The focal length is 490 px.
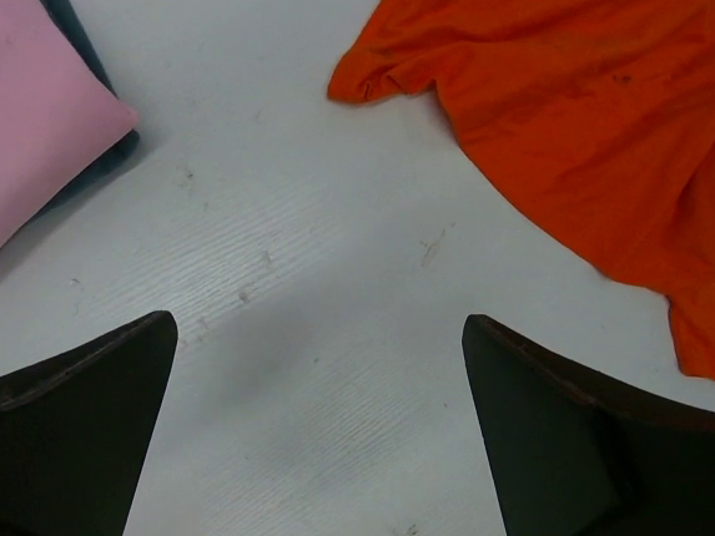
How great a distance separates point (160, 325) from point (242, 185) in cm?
19.0

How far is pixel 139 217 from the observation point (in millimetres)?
301

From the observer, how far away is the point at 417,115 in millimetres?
340

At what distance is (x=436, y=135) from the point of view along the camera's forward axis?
34.2cm

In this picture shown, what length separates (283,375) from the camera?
1.025ft

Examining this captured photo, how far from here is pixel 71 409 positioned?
0.09 meters

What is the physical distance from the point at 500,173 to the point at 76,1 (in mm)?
303

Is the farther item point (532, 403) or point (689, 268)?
point (689, 268)

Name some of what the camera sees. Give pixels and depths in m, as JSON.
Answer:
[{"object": "folded light pink t-shirt", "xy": [5, 148], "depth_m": 0.238}]

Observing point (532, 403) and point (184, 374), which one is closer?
point (532, 403)

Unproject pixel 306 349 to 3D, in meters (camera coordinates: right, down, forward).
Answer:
(-0.034, 0.053, 0.316)

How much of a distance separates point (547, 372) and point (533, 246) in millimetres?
270

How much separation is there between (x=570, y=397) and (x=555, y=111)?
12.54 inches

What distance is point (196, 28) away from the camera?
0.32 meters

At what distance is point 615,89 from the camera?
0.37 m

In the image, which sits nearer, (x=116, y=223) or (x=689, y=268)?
(x=116, y=223)

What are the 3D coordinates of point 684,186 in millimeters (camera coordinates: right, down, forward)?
(240, -60, 366)

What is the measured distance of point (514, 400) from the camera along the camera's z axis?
0.369ft
